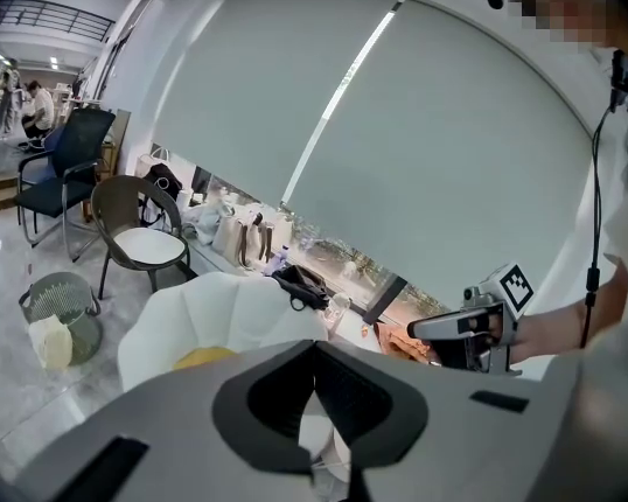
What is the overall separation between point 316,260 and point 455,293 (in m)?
1.086

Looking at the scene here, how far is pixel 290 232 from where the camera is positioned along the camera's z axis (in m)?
1.422

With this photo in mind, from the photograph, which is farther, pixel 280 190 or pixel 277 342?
pixel 280 190

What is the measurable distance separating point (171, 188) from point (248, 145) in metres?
0.659

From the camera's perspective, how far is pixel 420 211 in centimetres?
83.5

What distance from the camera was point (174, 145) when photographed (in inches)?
46.99

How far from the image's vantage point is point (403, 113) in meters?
0.739

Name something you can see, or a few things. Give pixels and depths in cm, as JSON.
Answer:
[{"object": "seat", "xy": [221, 313], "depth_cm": 69.3}]

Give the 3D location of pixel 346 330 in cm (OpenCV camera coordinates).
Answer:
(18.6, 46.3, 95.5)

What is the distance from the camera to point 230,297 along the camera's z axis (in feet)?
2.353

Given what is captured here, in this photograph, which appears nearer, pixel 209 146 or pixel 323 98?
pixel 323 98

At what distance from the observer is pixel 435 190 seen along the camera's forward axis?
2.585 feet

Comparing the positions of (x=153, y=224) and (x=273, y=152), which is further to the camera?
(x=153, y=224)

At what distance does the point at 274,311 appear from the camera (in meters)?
0.723

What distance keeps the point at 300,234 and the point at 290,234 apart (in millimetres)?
121

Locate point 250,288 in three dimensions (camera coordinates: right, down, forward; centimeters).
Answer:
(-28.2, 16.7, 74.5)

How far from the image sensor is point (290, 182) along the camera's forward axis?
0.996 metres

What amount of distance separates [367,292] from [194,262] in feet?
4.231
